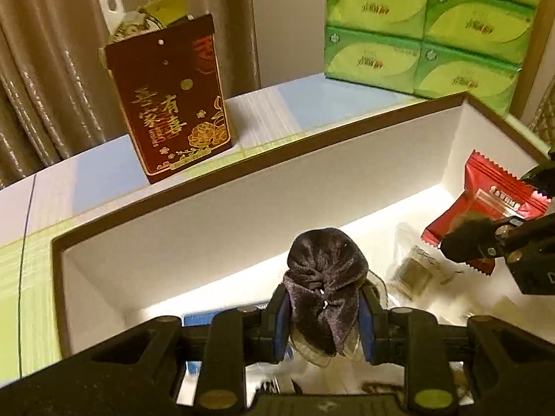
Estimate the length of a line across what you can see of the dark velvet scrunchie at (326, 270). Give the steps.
Actual size ~ 5.4 cm
Edges: (313, 353), (333, 228)
Size in pixels = sqrt((333 - 313)**2 + (353 - 228)**2) = 127 px
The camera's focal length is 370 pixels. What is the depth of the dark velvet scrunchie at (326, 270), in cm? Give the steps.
Depth = focal length * actual size / size in pixels = 370 * 5.4 / 127 = 15.7 cm
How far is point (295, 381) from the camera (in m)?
0.249
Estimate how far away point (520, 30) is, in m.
0.366
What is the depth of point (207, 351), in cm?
8.0
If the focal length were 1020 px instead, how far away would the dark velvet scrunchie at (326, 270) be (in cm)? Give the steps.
Depth = focal length * actual size / size in pixels = 1020 * 5.4 / 127 = 43.4 cm
